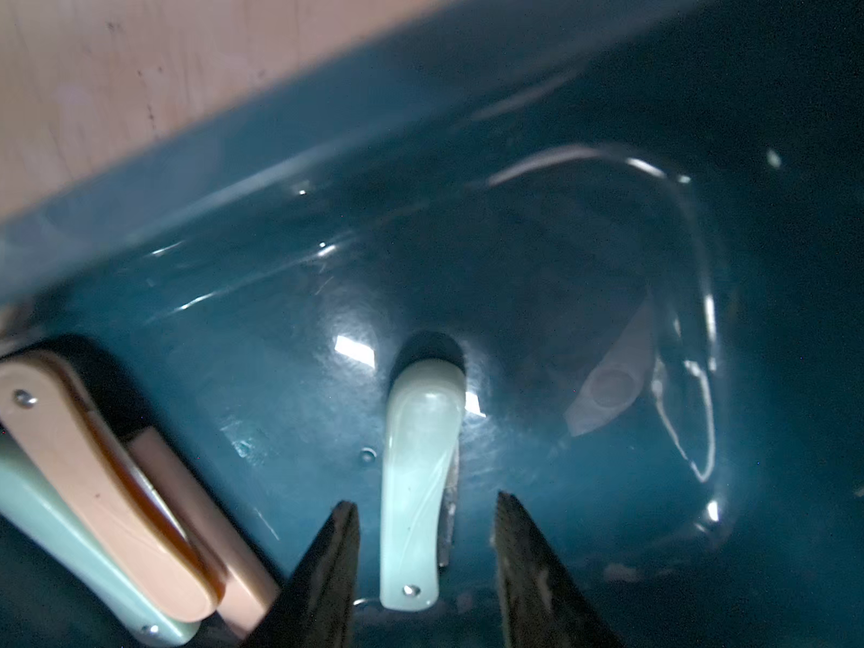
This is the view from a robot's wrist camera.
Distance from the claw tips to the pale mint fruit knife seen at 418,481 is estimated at 1.4 centimetres.
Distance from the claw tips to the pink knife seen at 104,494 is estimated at 9.7 centimetres.
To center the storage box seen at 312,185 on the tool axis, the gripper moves 3.0 centimetres left and 7.5 centimetres up.
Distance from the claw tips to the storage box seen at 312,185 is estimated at 8.7 centimetres.
